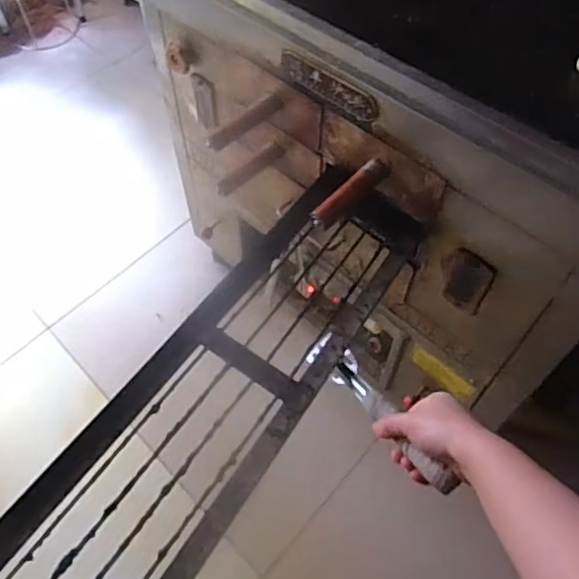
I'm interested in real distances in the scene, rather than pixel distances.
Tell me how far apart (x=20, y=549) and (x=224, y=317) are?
314 mm

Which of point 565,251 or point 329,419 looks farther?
point 329,419

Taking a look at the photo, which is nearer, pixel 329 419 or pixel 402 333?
pixel 402 333

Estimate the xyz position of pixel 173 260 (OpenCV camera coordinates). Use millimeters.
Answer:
(-334, -91, 1645)

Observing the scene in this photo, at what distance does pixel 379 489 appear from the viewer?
1.365 m

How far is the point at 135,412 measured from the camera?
653mm

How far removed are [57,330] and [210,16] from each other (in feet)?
3.435

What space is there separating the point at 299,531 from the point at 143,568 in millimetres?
869

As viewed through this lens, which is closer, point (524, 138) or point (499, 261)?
point (524, 138)

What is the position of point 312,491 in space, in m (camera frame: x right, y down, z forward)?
(0.050, 0.443, 1.402)

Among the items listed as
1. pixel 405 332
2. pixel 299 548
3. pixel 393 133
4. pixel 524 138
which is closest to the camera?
pixel 524 138

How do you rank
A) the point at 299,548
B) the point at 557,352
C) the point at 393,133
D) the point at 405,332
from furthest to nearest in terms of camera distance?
the point at 299,548, the point at 405,332, the point at 557,352, the point at 393,133

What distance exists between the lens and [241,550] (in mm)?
1375

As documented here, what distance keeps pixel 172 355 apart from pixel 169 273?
0.969 m

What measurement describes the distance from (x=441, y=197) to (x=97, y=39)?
6.783ft

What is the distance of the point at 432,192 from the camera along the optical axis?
763 mm

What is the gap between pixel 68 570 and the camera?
1.847 ft

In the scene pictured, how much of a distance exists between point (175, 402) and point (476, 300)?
1.491ft

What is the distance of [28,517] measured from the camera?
579 mm

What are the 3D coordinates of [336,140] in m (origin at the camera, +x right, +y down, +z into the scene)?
(0.069, -0.221, 0.826)

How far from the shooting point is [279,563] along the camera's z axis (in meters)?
1.373

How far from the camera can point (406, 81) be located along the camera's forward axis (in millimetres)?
687

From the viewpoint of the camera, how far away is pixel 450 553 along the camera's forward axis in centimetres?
127.8
